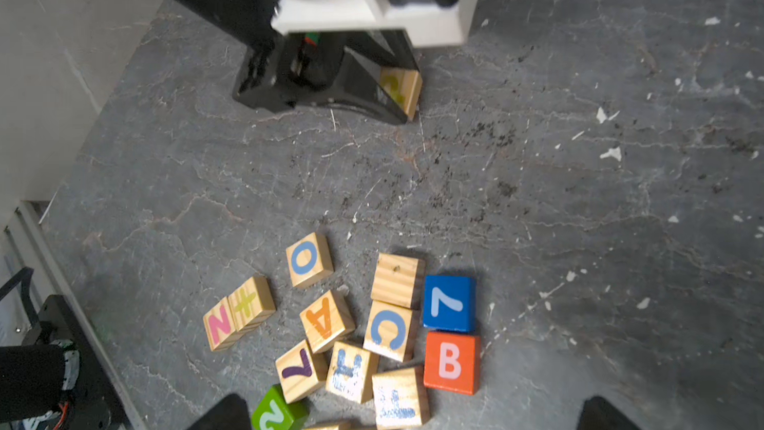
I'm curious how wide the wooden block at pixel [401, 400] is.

32 mm

